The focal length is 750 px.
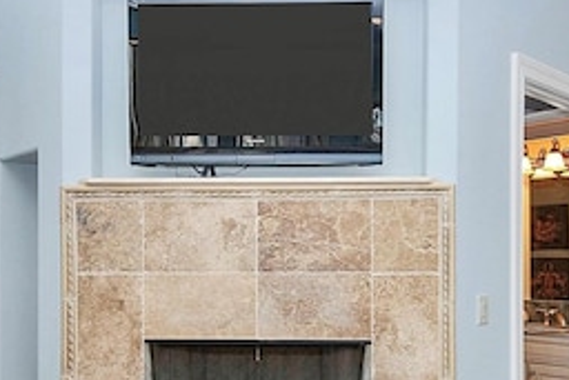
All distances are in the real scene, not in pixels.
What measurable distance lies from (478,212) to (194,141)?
3.71 ft

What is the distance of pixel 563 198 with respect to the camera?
17.3ft

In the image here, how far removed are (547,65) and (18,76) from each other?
2285 mm

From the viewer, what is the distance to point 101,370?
8.98 feet

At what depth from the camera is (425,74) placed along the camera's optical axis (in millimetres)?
2958

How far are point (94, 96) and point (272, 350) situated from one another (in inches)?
46.8

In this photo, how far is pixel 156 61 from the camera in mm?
2911

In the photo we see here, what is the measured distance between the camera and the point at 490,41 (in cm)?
307

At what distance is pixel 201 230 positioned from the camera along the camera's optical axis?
2775mm

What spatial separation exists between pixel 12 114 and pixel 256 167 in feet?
3.67

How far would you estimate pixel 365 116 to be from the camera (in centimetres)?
287

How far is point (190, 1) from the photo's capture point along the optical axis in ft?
9.60

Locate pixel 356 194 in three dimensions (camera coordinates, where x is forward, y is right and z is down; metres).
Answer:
(2.77, 0.26, 0.02)

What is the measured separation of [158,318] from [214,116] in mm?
786

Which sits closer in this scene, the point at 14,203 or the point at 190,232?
the point at 190,232

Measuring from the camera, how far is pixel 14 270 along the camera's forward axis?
132 inches

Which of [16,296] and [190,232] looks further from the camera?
[16,296]

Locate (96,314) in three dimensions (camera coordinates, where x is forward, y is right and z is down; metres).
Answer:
(2.76, -0.70, 0.47)

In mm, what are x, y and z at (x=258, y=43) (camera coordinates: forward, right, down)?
(2921, -96, -539)

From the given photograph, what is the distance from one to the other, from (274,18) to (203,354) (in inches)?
51.4

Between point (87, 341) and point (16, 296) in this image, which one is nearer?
point (87, 341)
